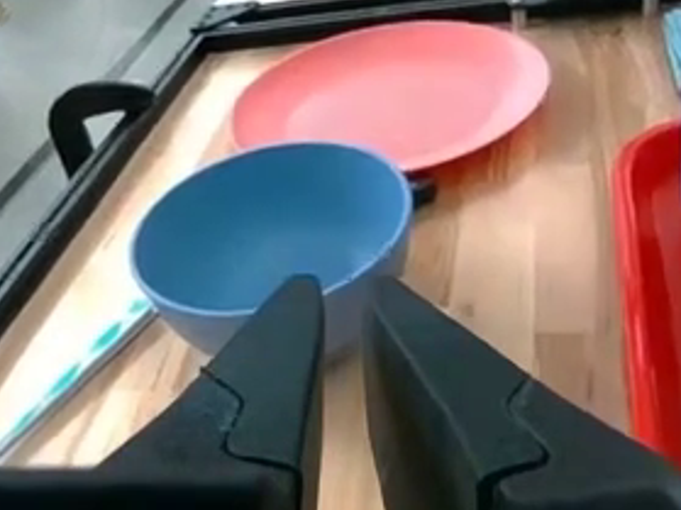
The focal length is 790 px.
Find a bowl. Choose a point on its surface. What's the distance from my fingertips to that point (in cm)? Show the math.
Where the fingertips would meet: pixel (351, 317), depth ≈ 11.0 cm
Bowl: pixel (286, 211), depth ≈ 48.3 cm
Forward = object depth - fingertip depth = 48.3 - 11.0 = 37.3 cm
Right of the fingertips ≈ -0.5 cm
Down from the fingertips ≈ 0.0 cm
Distance = sqrt(forward^2 + right^2 + down^2) = sqrt(37.3^2 + (-0.5)^2 + 0.0^2) = 37.3 cm
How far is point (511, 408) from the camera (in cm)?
6.7
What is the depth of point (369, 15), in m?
0.77
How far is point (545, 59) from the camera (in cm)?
64.9
